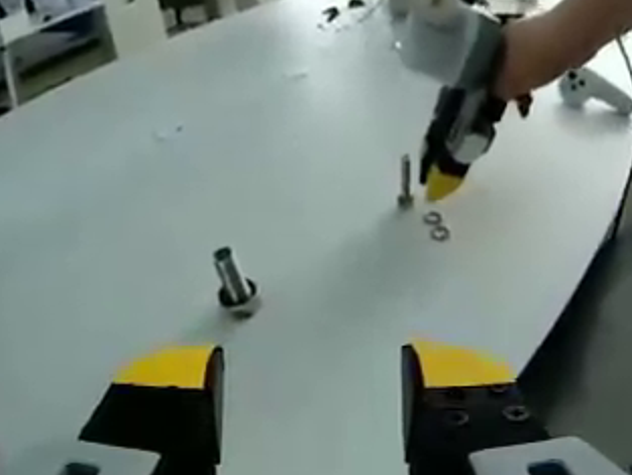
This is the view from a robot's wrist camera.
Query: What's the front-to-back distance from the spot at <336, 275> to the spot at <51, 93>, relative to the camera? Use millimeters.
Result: 528
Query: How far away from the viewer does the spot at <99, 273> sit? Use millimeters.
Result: 423
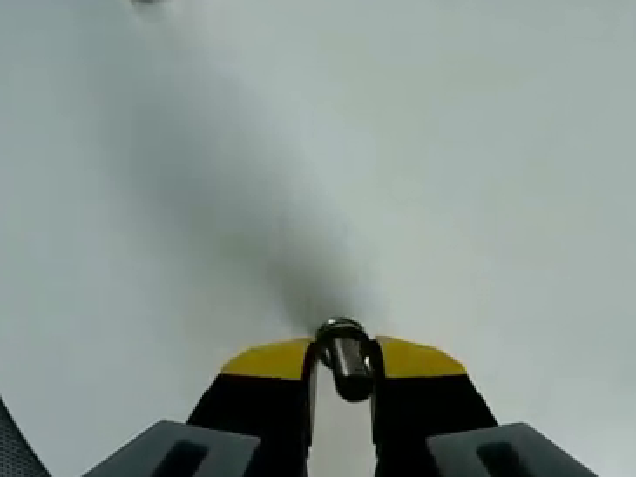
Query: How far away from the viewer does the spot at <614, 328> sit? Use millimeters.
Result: 143
